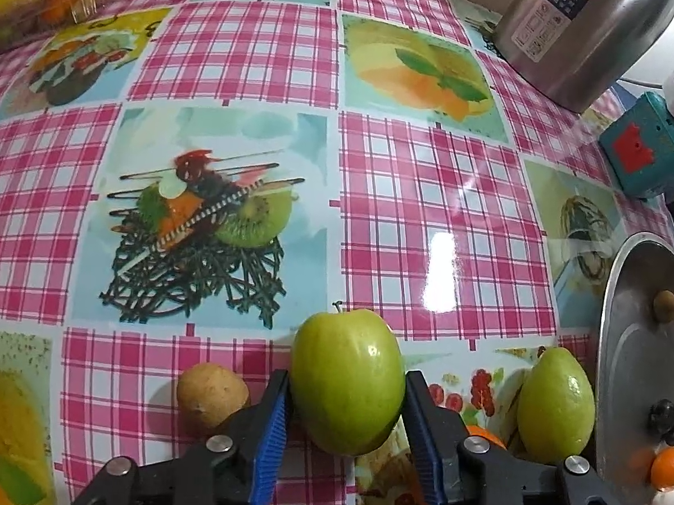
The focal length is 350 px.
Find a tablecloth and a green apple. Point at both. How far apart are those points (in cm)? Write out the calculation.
Tablecloth: pixel (236, 55), depth ≈ 16.9 cm
Green apple: pixel (348, 380), depth ≈ 9.7 cm
Gap in the image plane ≈ 18.1 cm
Depth gap = 16.9 − 9.7 = 7.2 cm
Distance = √(gap in the image plane² + depth gap²) = √(18.1² + 7.2²) = 19.5 cm
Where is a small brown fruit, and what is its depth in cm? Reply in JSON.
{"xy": [213, 394], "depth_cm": 10.3}
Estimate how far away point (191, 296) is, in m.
0.130
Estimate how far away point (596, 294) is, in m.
0.184
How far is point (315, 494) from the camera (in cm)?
11.9
